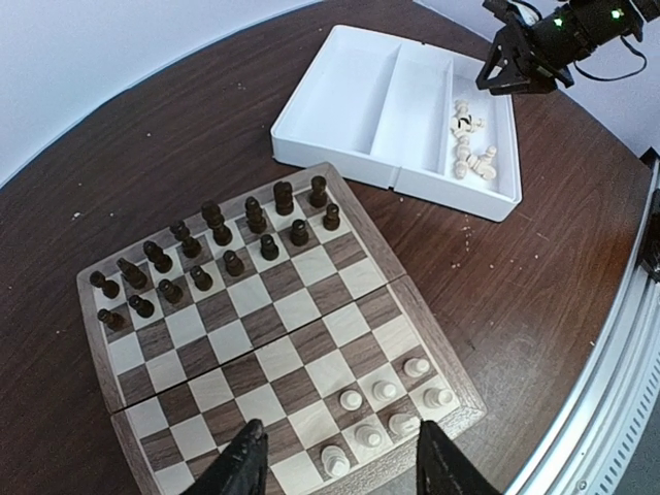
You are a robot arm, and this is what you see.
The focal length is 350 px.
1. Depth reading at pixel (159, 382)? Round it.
Roughly 25 centimeters from the viewpoint.
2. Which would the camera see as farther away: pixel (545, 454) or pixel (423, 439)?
Looks like pixel (545, 454).
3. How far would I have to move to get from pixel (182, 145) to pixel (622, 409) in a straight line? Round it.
They're about 61 centimeters apart.
